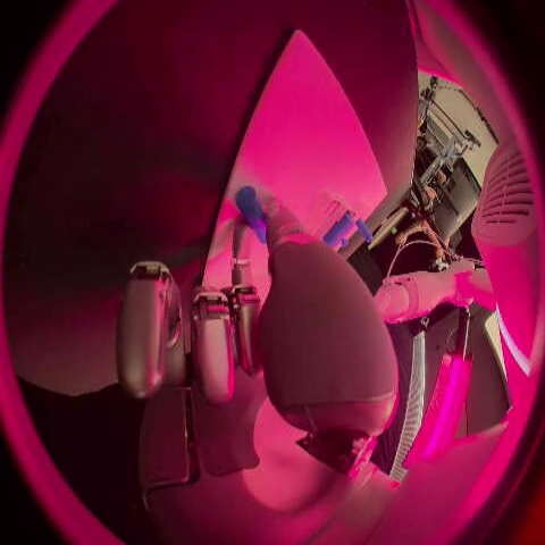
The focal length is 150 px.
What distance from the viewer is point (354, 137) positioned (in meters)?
0.114

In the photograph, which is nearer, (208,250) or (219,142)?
(219,142)

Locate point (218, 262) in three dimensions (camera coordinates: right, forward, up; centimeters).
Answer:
(-5.0, 14.7, 0.6)

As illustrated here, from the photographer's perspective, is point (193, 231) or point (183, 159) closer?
point (183, 159)

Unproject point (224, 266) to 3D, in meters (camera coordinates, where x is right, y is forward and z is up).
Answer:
(-0.047, 0.157, 0.004)

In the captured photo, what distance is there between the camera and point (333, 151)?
0.379 ft

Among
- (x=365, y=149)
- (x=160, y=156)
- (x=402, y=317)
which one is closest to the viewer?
(x=160, y=156)

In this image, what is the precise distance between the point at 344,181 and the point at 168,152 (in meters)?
0.176

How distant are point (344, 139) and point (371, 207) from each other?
10.17 inches

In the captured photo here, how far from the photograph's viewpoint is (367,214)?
31.3 centimetres

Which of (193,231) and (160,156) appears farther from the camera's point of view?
(193,231)

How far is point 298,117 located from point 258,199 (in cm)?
5.6

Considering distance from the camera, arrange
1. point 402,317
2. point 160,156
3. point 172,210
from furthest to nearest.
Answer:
point 402,317, point 172,210, point 160,156

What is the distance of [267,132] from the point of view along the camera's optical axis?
79 mm

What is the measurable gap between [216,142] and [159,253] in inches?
3.21

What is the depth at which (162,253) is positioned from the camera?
10.6 cm

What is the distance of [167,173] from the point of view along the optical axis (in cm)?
6.9

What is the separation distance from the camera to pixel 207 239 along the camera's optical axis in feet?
0.407

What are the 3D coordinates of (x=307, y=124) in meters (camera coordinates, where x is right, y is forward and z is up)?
(0.027, 0.086, 0.082)

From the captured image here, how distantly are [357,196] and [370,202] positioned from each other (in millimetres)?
102

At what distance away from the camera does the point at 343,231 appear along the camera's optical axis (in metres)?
0.194

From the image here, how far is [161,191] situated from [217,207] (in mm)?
42

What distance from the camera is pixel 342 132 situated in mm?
103
